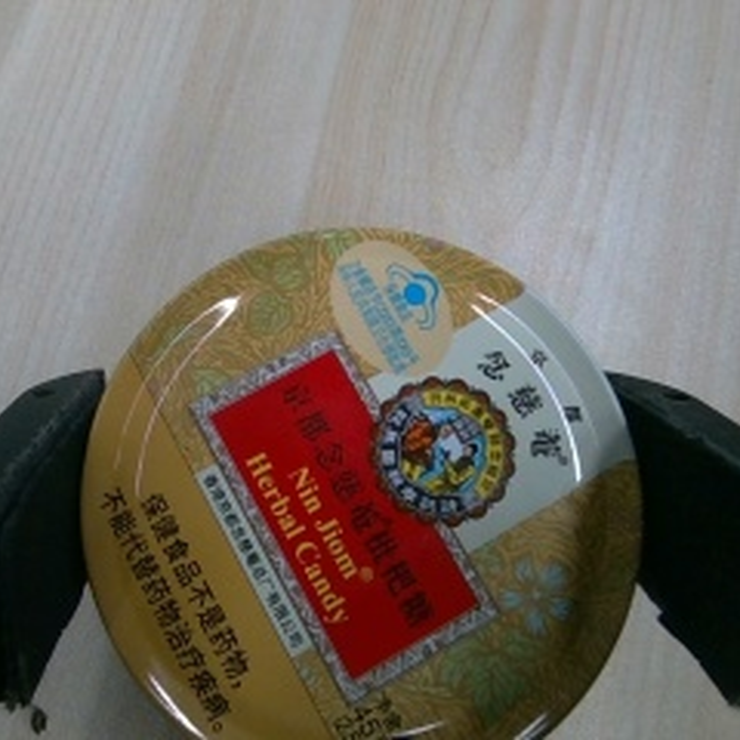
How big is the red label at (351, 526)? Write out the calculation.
True span ≈ 3.3 cm
Opposite edges: (272, 384), (414, 640)
Span in pixels = √((414 - 272)² + (640 - 384)²) = 293 px
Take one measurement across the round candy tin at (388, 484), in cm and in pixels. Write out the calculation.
True span ≈ 6.5 cm
Opposite edges: (84, 484), (636, 484)
Span in pixels = 636 - 84 = 552 px
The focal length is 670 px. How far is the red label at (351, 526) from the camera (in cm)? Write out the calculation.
Distance = focal length · true span / span in pixels = 670 · 3.3 / 293 = 7.5 cm
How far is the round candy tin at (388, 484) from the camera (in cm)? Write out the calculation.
Distance = focal length · true span / span in pixels = 670 · 6.5 / 552 = 7.9 cm
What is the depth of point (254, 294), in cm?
8.0
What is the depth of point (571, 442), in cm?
7.7
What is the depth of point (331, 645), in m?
0.07
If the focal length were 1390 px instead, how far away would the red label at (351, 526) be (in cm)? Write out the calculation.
Distance = focal length · true span / span in pixels = 1390 · 3.3 / 293 = 15.7 cm
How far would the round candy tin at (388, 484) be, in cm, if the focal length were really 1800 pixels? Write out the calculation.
Distance = focal length · true span / span in pixels = 1800 · 6.5 / 552 = 21.2 cm
